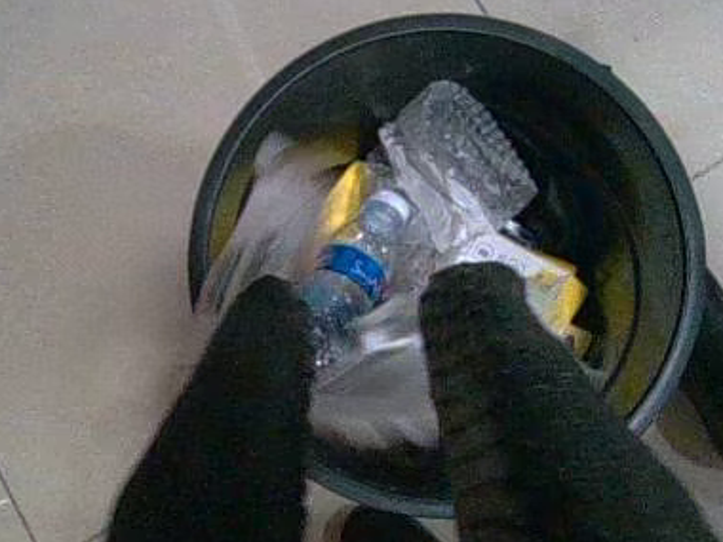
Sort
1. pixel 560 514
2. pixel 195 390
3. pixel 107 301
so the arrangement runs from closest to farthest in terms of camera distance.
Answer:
pixel 560 514, pixel 195 390, pixel 107 301

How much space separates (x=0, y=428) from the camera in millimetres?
621

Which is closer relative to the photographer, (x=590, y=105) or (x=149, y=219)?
(x=590, y=105)

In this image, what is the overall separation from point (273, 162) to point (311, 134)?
0.032 meters

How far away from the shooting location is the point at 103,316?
2.060ft

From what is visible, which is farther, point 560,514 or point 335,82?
point 335,82

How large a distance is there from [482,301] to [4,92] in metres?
0.667

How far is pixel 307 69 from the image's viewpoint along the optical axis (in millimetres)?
409

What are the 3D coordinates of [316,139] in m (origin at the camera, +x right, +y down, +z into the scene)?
(-0.029, -0.082, 0.475)

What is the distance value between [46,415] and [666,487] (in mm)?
634

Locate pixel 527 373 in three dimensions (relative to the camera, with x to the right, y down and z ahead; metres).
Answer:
(0.016, 0.010, 0.077)

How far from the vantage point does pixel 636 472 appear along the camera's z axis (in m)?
0.066

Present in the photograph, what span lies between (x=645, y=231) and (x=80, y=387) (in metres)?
0.451

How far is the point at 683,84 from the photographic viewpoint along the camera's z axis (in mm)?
642

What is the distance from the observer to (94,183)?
0.638 metres

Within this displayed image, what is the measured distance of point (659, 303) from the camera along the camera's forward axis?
0.407 meters

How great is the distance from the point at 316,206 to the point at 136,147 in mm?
235

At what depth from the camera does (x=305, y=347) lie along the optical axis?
92 millimetres

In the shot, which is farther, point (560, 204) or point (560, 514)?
point (560, 204)

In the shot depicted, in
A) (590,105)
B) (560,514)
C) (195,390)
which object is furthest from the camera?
(590,105)

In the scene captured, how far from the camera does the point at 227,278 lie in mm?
422

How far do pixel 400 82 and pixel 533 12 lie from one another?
0.252m

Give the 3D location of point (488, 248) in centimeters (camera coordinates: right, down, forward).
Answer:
(7.5, -1.4, 46.6)
